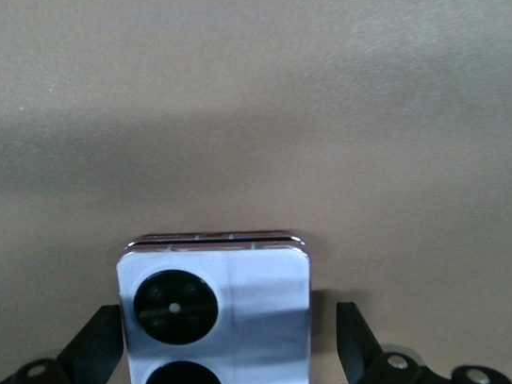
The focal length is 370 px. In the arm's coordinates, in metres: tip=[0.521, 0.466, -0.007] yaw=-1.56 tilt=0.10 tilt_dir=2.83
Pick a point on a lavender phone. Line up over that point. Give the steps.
Lavender phone: pixel (216, 303)
Where the gripper would land: (230, 309)
Gap right in the picture ≈ -0.003 m
Gap up in the picture ≈ 0.020 m
Picture right, in the arm's axes = (cos(yaw), sin(yaw)) = (cos(-1.56), sin(-1.56)) = (0.011, -1.000)
Picture up, in the arm's axes = (-sin(yaw), cos(yaw)) = (1.000, 0.011)
Move = gap right × picture right + gap up × picture up = -0.003 × (0.011, -1.000) + 0.020 × (1.000, 0.011) = (0.020, 0.003) m
Target = tip + move = (0.521, 0.466) + (0.020, 0.003) = (0.541, 0.469) m
Distance to move = √(0.020² + 0.003²) = 0.02022 m
Lined up before moving (within 0.02 m)? 0.02022 ≥ 0.02, so no
